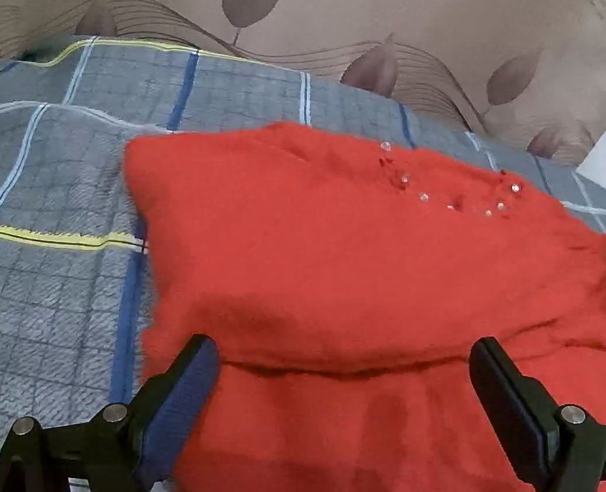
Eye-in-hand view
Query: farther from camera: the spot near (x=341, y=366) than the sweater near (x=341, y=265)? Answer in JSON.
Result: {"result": false}
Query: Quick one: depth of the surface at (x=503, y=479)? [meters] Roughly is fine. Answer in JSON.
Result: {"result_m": 0.11}
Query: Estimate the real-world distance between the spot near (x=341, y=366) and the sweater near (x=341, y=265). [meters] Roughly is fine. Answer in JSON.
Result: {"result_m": 0.04}
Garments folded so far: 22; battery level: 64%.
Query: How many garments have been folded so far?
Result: So far, 22 garments have been folded.
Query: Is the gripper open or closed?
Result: It is open.
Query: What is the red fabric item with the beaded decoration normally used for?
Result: Wearing as clothing.
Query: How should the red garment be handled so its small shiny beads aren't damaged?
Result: Grip it gently by the plain fabric, away from the beads.
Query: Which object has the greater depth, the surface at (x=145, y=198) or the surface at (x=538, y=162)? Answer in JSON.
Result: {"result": "surface at (x=538, y=162)"}
